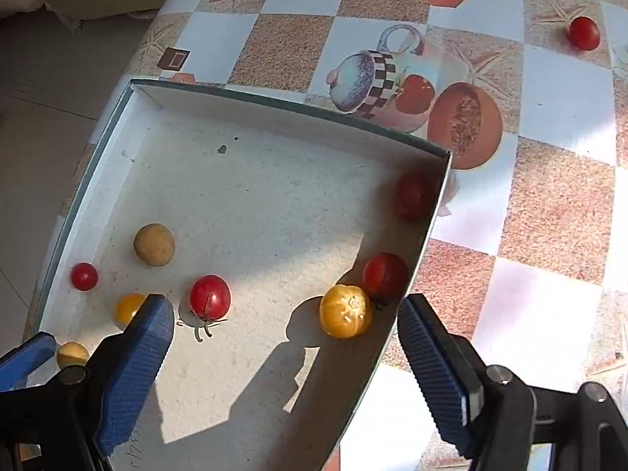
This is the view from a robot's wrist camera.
- whats closer to the camera the red cherry tomato at (x=208, y=294) or the yellow cherry tomato at (x=345, y=305)
- The yellow cherry tomato.
- Would you mind estimating how wide the red cherry tomato at (x=208, y=294) is, in cm?
- 2 centimeters.
- Roughly how far is the red cherry tomato at (x=208, y=294) from the small red tomato at (x=385, y=272) in the actual scene, in cm?
- 9 centimeters.
